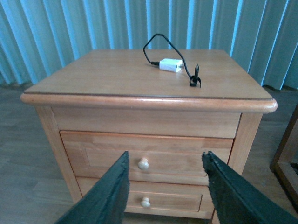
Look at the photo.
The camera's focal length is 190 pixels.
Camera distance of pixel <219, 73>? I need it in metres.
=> 0.442 m
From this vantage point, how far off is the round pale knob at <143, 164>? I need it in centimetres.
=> 41.9 cm
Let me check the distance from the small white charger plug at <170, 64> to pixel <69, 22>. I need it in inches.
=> 45.5 in
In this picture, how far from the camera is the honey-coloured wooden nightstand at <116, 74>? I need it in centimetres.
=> 44.2 cm
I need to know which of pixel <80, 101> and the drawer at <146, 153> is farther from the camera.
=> the drawer at <146, 153>
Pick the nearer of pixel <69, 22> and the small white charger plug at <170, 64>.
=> the small white charger plug at <170, 64>
